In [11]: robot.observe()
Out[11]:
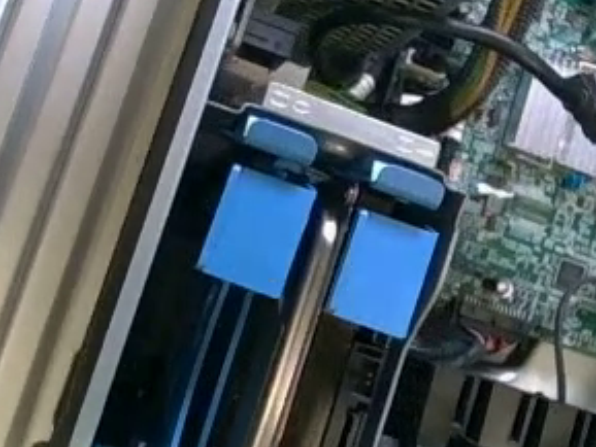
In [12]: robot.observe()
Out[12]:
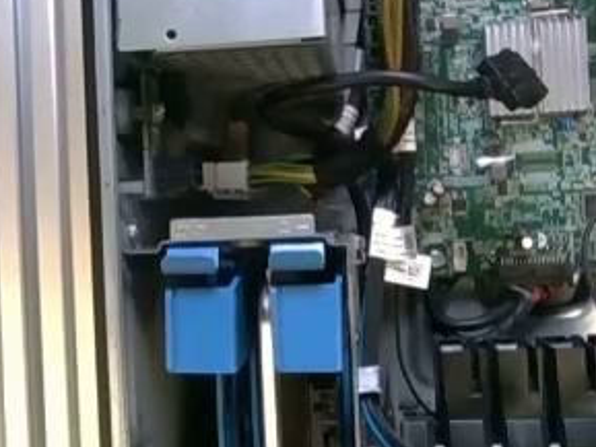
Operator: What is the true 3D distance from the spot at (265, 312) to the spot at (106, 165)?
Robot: 2.6 in
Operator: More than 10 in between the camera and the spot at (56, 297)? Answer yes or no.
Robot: yes
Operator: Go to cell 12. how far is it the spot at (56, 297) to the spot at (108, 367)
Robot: 7.7 in
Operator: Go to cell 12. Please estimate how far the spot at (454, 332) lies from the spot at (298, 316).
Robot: 5.6 in
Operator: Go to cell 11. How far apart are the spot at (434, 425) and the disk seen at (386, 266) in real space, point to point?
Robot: 3.5 in
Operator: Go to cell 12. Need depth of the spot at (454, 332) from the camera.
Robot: 14.6 in
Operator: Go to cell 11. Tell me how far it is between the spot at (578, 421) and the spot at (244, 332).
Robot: 5.0 in
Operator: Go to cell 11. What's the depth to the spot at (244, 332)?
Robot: 8.3 in
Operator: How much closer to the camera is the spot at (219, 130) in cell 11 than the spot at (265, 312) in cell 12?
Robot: 2.5 in
